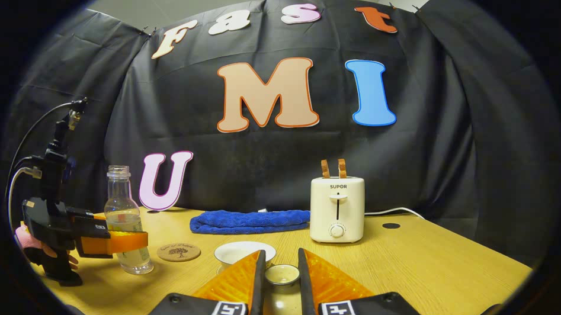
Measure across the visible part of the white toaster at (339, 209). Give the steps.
Real span ~ 12.4 cm
Edges: (310, 209), (364, 209)
Span in pixels = 364 - 310 = 54 px
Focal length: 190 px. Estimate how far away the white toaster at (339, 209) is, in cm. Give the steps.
Distance from the camera = focal length * real span / span in pixels = 190 * 12.4 / 54 = 43.6 cm
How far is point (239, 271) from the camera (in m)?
0.106
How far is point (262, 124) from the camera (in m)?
0.699
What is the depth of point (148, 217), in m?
0.587
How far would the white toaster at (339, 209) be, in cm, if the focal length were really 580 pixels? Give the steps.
Distance from the camera = focal length * real span / span in pixels = 580 * 12.4 / 54 = 133.2 cm
